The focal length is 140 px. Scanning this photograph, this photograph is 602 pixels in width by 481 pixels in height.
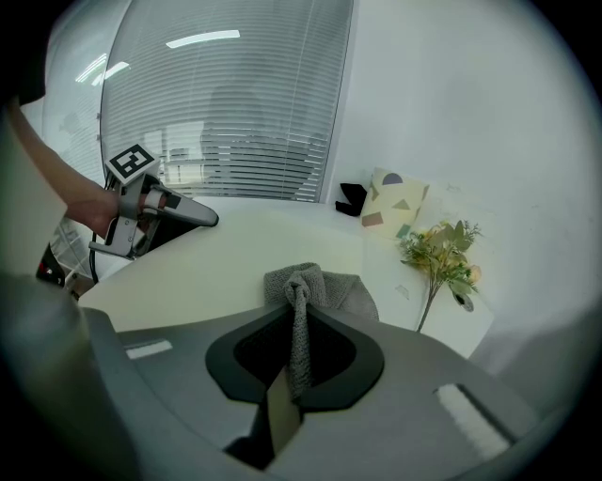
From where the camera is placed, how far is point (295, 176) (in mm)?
548

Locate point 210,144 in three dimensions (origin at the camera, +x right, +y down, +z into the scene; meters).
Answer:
(-0.339, -0.340, 0.423)

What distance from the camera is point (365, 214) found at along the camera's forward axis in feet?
1.410

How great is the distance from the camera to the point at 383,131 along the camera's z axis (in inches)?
17.52

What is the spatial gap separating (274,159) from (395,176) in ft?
1.373

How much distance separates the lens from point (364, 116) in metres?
0.412

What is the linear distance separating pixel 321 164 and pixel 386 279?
0.477 meters

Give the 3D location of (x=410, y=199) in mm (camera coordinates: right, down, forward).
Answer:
(292, -95, 319)

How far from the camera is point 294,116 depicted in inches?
16.70

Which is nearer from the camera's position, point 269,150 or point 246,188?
point 269,150

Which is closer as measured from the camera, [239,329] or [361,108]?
[239,329]

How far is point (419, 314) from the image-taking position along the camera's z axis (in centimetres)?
17.1

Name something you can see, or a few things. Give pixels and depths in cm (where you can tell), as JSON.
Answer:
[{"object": "patterned cup", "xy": [394, 206], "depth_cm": 34.4}, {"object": "flower sprig", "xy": [441, 255]}, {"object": "grey cloth", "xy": [315, 287]}]

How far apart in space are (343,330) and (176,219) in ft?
0.762

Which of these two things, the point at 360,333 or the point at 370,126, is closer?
the point at 360,333

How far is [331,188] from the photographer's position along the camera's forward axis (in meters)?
0.549

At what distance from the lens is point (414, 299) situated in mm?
198

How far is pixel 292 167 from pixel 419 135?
529mm
